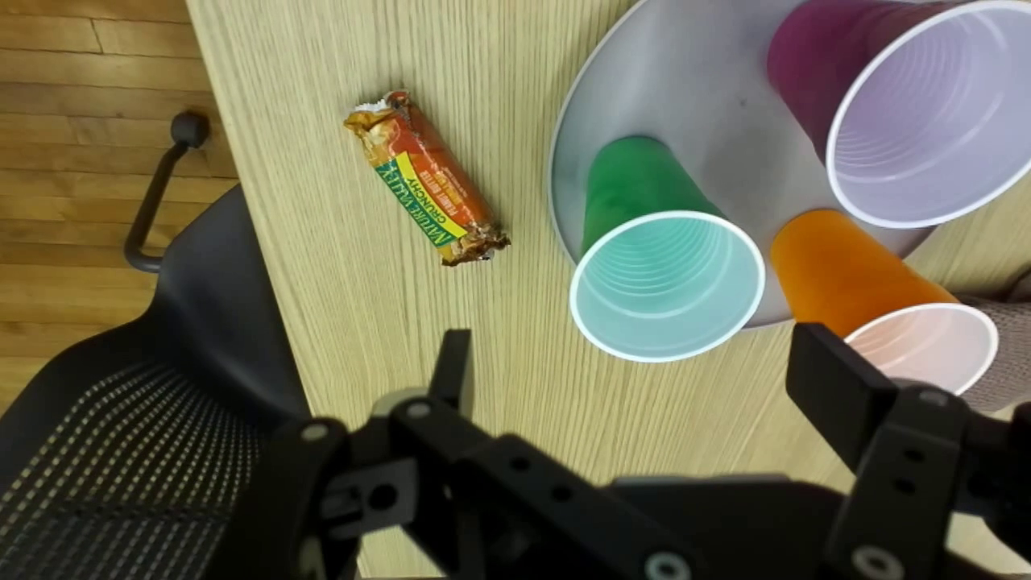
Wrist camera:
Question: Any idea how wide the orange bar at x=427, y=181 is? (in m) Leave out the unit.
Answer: 0.042

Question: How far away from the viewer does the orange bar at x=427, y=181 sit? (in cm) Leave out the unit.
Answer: 34.7

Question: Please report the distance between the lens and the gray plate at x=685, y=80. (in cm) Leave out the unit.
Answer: 33.8

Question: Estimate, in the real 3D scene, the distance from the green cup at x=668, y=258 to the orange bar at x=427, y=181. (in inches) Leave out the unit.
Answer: 5.8

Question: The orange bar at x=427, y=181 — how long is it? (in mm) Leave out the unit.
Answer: 115

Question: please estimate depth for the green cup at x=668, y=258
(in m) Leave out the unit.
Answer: 0.340

